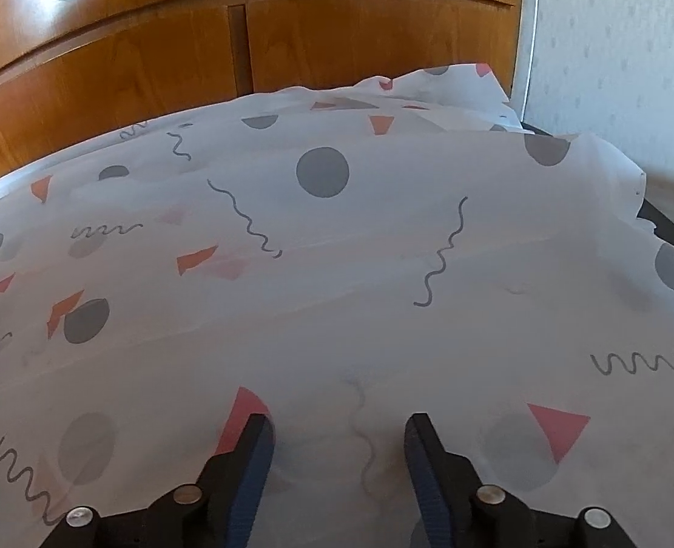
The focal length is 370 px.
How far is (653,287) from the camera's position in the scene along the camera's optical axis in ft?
0.531

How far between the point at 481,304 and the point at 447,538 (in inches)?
4.68

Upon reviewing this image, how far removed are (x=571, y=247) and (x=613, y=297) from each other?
0.133 feet

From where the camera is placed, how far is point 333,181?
0.216m

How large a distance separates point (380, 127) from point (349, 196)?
13.3cm

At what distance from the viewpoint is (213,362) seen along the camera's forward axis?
0.470ft

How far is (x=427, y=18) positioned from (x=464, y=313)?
423 millimetres

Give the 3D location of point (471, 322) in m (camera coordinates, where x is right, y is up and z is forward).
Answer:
(0.059, -0.020, 0.157)

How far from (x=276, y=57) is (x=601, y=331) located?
1.354 ft

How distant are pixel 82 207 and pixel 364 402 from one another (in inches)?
11.00

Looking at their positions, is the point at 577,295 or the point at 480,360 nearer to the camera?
the point at 480,360

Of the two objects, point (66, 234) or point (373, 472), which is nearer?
point (373, 472)

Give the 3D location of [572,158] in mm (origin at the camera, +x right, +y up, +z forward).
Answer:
(141, 75, 186)

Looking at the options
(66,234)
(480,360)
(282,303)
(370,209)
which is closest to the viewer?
(480,360)

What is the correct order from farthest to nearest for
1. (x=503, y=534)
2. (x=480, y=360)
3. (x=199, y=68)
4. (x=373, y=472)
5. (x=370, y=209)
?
1. (x=199, y=68)
2. (x=370, y=209)
3. (x=480, y=360)
4. (x=373, y=472)
5. (x=503, y=534)

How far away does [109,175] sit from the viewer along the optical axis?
0.270m

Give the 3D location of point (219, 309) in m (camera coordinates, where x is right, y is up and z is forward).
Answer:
(-0.054, -0.016, 0.167)

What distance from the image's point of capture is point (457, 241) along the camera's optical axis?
0.198m

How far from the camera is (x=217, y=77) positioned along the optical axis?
374mm

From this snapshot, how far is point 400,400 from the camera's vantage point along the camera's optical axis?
5.05 inches

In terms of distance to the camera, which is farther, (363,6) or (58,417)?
(363,6)

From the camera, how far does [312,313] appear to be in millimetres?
163

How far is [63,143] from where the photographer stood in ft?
1.118
